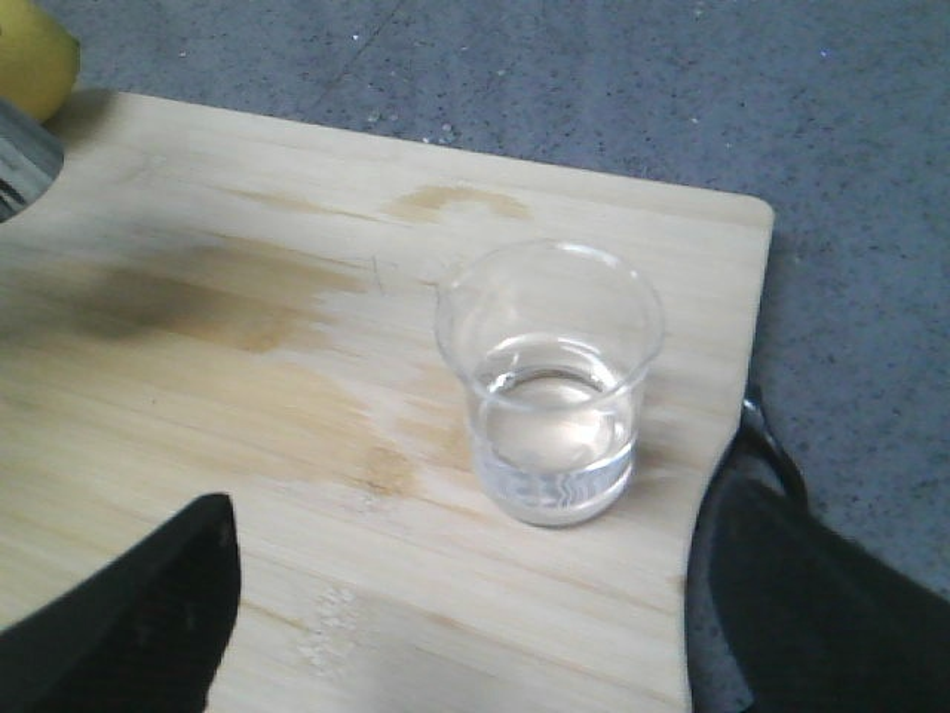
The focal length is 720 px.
Prompt: Distance the end effector must still advance to draw even with the lemon @ 37,51?
Response: Roughly 8.8 inches ahead of the tips.

Prompt: I'd like to know the vertical offset, gripper frame, from my fingers' line to the lemon @ 37,51.
Response: Target offset 3.0 inches up.

Prompt: how far left or right do the fingers have to go to be in line with the lemon @ 37,51
Response: I'd say 7.0 inches to the left.

